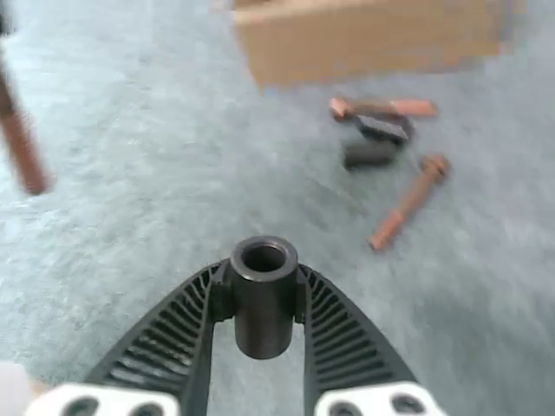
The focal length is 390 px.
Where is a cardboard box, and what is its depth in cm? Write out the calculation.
Location: (296, 41)
Edges: (241, 43), (502, 43)
Size in the image = 502 - 241 = 261 px
Physical size: about 20.5 cm
Depth = focal length * physical size / size in the image = 390 * 20.5 / 261 = 30.6 cm
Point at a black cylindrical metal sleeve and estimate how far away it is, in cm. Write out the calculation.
Location: (264, 264)
Edges: (233, 299), (295, 295)
Size in the image = sqrt((295 - 233)^2 + (299 - 295)^2) = 62 px
Physical size: about 1.8 cm
Depth = focal length * physical size / size in the image = 390 * 1.8 / 62 = 11.3 cm
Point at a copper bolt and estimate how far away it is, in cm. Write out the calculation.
Location: (434, 165)
Edges: (377, 250), (442, 155)
Size in the image = sqrt((442 - 377)^2 + (250 - 155)^2) = 115 px
Physical size: about 7.7 cm
Depth = focal length * physical size / size in the image = 390 * 7.7 / 115 = 26.1 cm
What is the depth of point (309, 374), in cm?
8.5
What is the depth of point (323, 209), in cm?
27.3
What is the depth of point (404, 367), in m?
0.084
